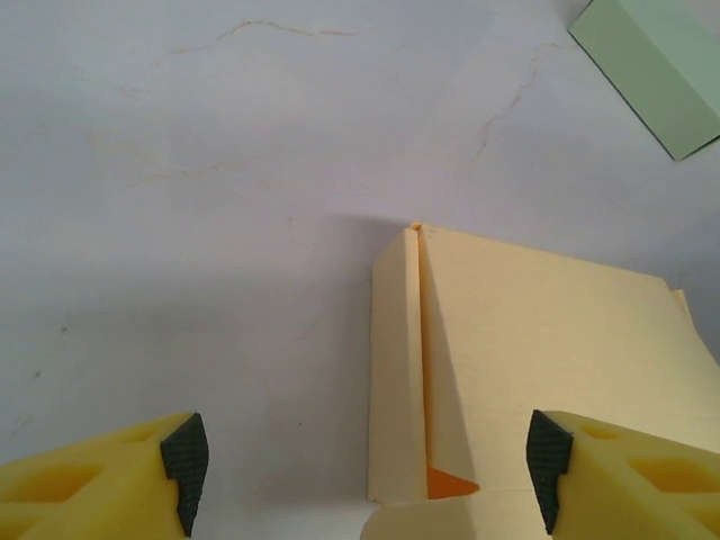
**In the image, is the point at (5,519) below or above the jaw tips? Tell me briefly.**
In the image, the point at (5,519) is below the jaw tips.

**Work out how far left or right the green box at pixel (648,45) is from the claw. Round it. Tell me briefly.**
Close to 9 inches right.

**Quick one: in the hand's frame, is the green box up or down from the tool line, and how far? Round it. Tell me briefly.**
Jog 3 inches up.

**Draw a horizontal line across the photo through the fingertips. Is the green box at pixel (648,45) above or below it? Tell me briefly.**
The green box at pixel (648,45) appears above the fingertips in the photo.

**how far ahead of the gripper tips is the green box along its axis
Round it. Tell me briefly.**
About 12 inches along the axis.

